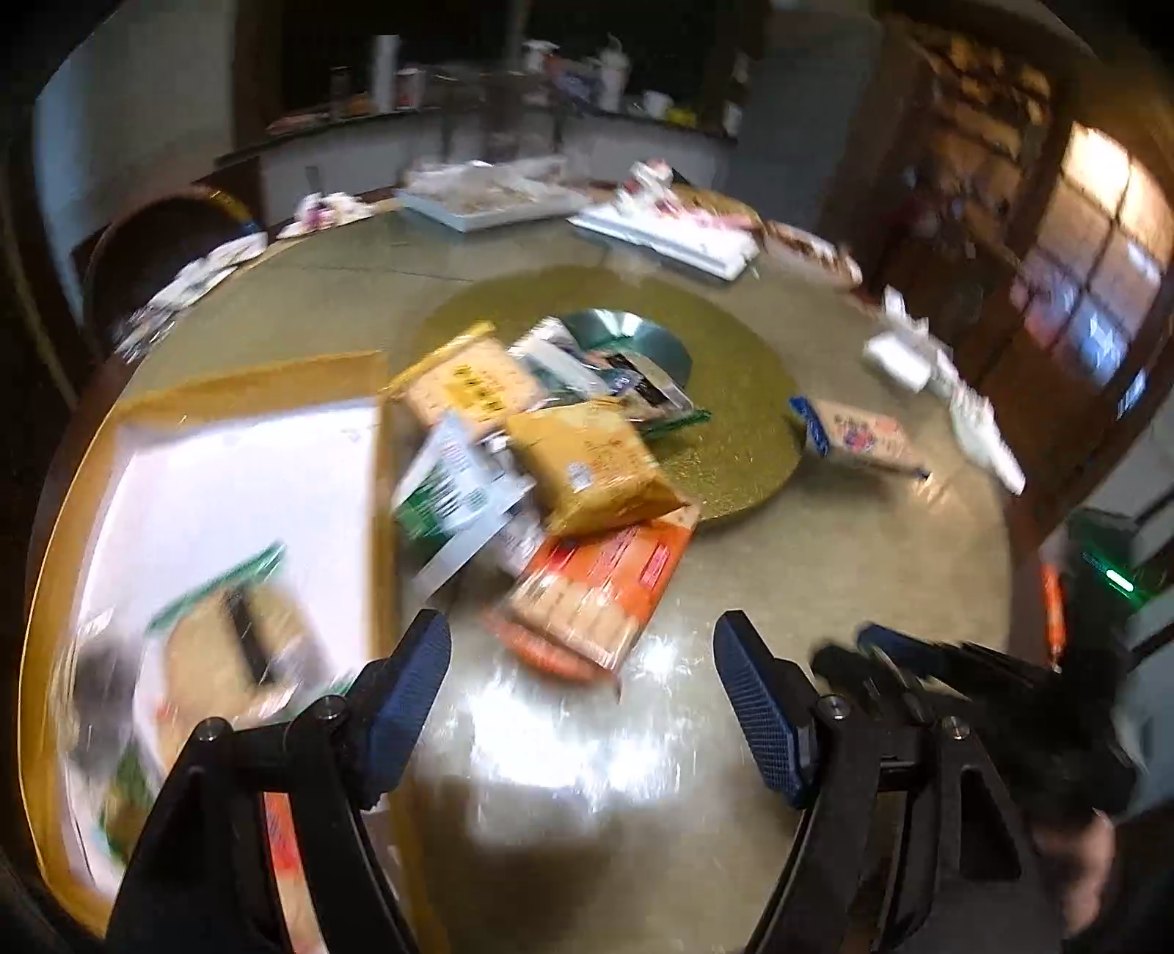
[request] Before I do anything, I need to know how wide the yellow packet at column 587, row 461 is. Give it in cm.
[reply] 5.2 centimeters.
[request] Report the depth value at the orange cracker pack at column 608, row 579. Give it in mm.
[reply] 193 millimeters.
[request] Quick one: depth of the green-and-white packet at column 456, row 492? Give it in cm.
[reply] 19.7 centimeters.
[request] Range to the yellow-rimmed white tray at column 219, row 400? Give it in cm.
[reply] 22.1 centimeters.
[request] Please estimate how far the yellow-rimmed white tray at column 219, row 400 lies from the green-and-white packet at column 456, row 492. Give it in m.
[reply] 0.193 meters.
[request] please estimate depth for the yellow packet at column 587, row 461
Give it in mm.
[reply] 194 millimeters.
